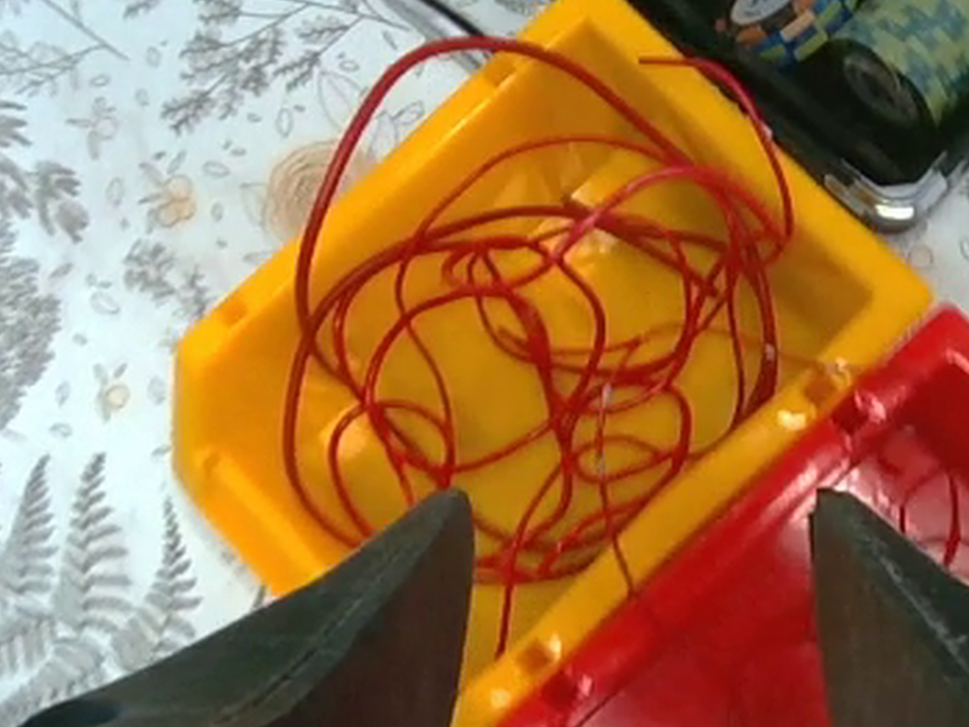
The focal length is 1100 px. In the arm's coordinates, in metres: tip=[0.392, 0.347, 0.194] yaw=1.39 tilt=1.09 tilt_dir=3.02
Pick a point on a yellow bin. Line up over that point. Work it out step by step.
Yellow bin: pixel (850, 301)
Where the gripper would land: (701, 554)
Error right in the picture ≈ 0.035 m
Error up in the picture ≈ 0.060 m
Picture right, in the arm's axes = (cos(yaw), sin(yaw)) = (cos(1.39), sin(1.39)) = (0.180, 0.984)
Picture up, in the arm's axes = (-sin(yaw), cos(yaw)) = (-0.984, 0.180)
Move = error right × picture right + error up × picture up = 0.035 × (0.180, 0.984) + 0.060 × (-0.984, 0.180) = (-0.053, 0.045) m
Goal = tip + move = (0.392, 0.347) + (-0.053, 0.045) = (0.339, 0.392) m
Length of the move = √((-0.053)² + 0.045²) = 0.070 m
Lined up to begin with (within 0.02 m)? 0.070 ≥ 0.02, so no
